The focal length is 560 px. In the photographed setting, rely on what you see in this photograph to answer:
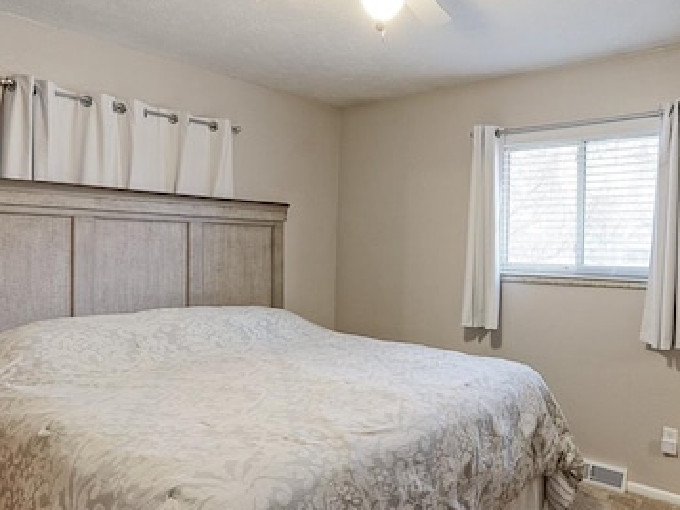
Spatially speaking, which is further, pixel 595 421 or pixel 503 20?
pixel 595 421

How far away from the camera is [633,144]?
3.00m

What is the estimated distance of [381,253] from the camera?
13.8 feet

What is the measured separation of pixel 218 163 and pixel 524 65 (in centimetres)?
197

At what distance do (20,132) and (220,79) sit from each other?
1256 millimetres

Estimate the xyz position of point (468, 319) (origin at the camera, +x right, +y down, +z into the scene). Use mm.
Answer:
(842, 419, 3542)

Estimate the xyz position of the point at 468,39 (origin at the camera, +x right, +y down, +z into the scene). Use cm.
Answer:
(69, -113, 290)

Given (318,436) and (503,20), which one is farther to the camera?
(503,20)

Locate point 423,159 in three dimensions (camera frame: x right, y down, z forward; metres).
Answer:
(0.60, -0.67, 3.94)

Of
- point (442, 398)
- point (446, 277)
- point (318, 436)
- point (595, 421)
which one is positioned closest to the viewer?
point (318, 436)

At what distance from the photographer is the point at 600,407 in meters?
3.08

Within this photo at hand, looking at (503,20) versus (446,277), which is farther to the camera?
(446,277)

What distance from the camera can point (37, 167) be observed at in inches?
116

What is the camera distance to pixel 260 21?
284cm

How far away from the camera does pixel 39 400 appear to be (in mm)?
2039

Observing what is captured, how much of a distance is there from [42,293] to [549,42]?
9.34 ft

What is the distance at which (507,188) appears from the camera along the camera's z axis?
3.53 meters

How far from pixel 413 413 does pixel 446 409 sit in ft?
0.48

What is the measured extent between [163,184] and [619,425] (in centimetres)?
296

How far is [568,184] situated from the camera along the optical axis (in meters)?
3.27

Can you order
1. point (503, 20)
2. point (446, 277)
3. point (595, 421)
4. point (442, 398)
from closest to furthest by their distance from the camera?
point (442, 398) → point (503, 20) → point (595, 421) → point (446, 277)

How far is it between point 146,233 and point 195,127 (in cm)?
74

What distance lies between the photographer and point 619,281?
3014 mm
